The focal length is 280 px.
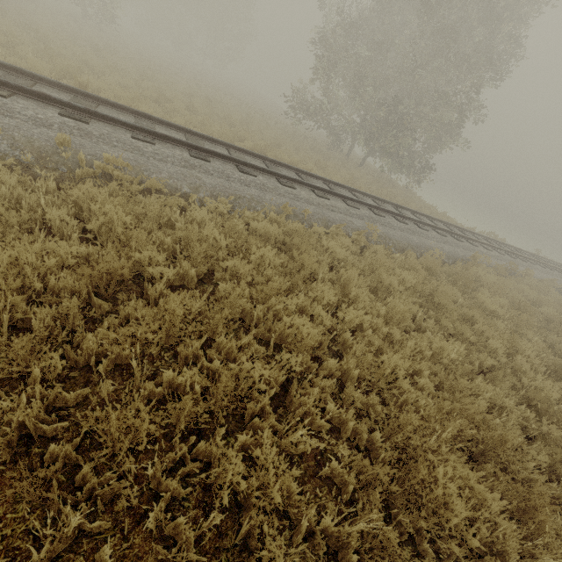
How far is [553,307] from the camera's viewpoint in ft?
38.3

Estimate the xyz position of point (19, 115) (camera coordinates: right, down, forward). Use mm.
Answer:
(-5157, -3267, 5547)

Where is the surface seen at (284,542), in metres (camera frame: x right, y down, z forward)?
(0.03, 2.31, 2.48)

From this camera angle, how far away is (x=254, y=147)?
40.3 ft

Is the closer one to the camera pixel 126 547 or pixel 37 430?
pixel 126 547

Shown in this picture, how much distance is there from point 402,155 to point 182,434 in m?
22.9

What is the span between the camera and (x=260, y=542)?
2418mm

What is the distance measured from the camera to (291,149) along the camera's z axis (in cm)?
1708

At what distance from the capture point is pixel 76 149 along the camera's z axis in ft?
18.1

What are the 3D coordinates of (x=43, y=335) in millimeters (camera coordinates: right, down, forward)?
(-2164, 492, 2561)

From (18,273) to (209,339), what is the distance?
7.31ft

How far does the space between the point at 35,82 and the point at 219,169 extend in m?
4.90

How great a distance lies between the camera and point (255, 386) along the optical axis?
3238mm

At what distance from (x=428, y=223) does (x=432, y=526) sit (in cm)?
1217

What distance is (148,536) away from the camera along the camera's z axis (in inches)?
85.7

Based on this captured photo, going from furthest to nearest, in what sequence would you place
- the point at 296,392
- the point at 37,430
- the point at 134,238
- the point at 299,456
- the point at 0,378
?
the point at 134,238 → the point at 296,392 → the point at 299,456 → the point at 0,378 → the point at 37,430

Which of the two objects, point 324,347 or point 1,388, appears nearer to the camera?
point 1,388

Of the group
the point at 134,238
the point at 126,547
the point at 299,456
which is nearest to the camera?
the point at 126,547

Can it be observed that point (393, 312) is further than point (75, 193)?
Yes

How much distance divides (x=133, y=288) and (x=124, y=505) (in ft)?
8.61

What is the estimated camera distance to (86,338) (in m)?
2.93

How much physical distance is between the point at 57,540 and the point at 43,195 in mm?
4771
